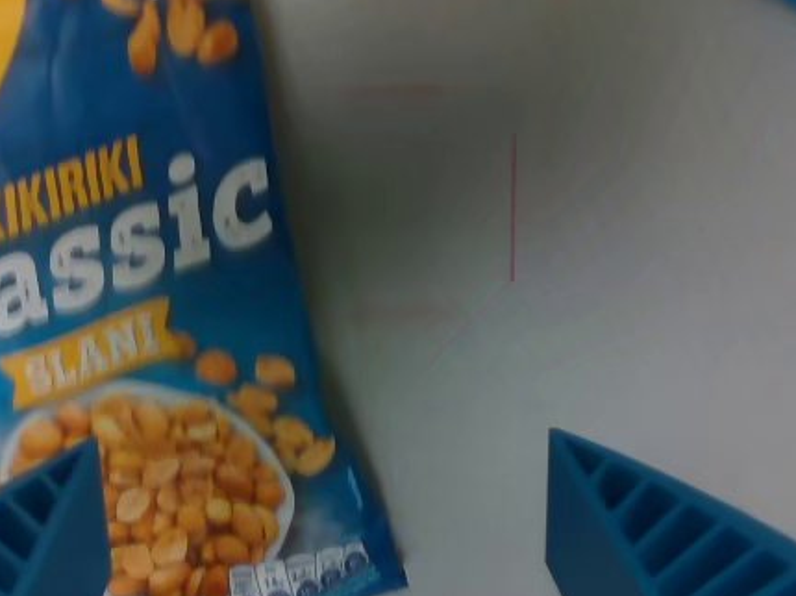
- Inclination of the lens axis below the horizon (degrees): 71°
